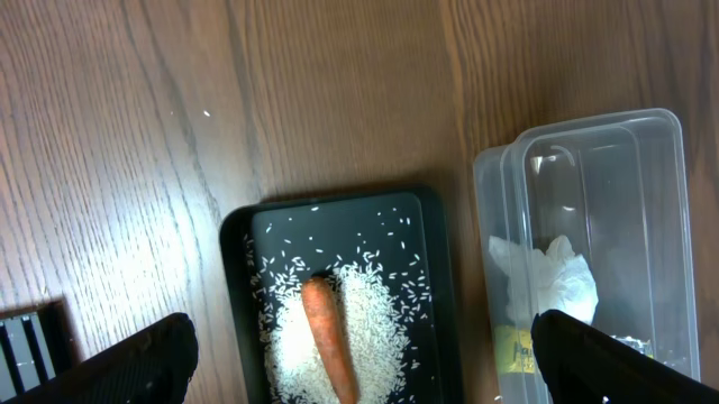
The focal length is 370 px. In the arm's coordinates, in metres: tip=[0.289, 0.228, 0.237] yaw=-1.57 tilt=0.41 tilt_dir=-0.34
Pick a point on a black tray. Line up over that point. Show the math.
Black tray: at (343, 217)
Where the gripper would land: (322, 219)
Gap right in the image ≈ 0.018 m
Gap up in the image ≈ 0.002 m
Image right, in the arm's axes = (cos(yaw), sin(yaw)) = (cos(-1.57), sin(-1.57)) = (0.001, -1.000)
Image up, in the arm's axes = (-sin(yaw), cos(yaw)) = (1.000, 0.001)
Move = gap right · image right + gap up · image up = 0.018 · (0.001, -1.000) + 0.002 · (1.000, 0.001) = (0.002, -0.018) m
Goal = tip + move = (0.289, 0.228) + (0.002, -0.018) = (0.291, 0.210) m
Length of the move = √(0.002² + (-0.018)²) = 0.018 m
Lined up to begin with (within 0.02 m)? 0.018 < 0.02, so yes
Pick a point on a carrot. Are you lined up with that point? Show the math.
Carrot: at (318, 301)
Where the gripper would land: (322, 219)
Gap right in the image ≈ -0.005 m
Gap up in the image ≈ -0.069 m
Image right, in the arm's axes = (cos(yaw), sin(yaw)) = (cos(-1.57), sin(-1.57)) = (0.001, -1.000)
Image up, in the arm's axes = (-sin(yaw), cos(yaw)) = (1.000, 0.001)
Move = gap right · image right + gap up · image up = -0.005 · (0.001, -1.000) + (-0.069) · (1.000, 0.001) = (-0.069, 0.005) m
Goal = tip + move = (0.289, 0.228) + (-0.069, 0.005) = (0.220, 0.233) m
Length of the move = √((-0.069)² + 0.005²) = 0.069 m
Lined up (within 0.02 m)? 0.069 ≥ 0.02, so no
